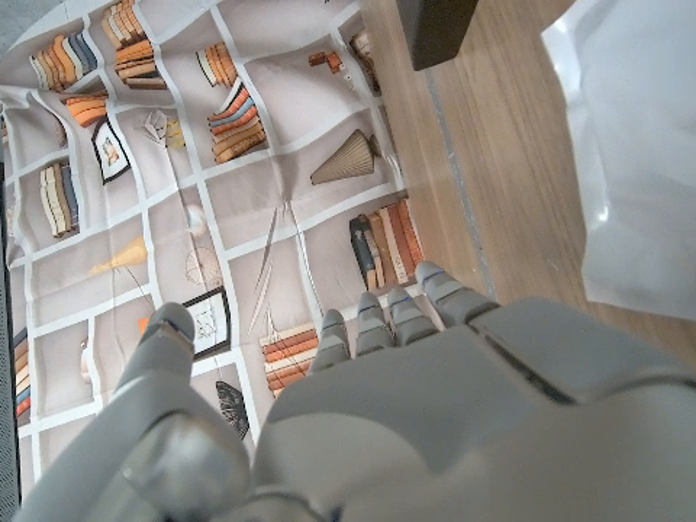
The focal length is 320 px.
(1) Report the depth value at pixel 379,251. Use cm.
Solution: 56.4 centimetres
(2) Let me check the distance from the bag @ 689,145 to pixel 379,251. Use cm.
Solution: 47.7 centimetres
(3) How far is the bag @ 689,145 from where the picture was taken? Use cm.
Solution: 8.8 centimetres
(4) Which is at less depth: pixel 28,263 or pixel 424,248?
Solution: Pixel 424,248
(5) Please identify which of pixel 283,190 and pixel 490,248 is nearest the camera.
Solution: Pixel 490,248
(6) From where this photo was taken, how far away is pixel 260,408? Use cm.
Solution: 54.3 centimetres
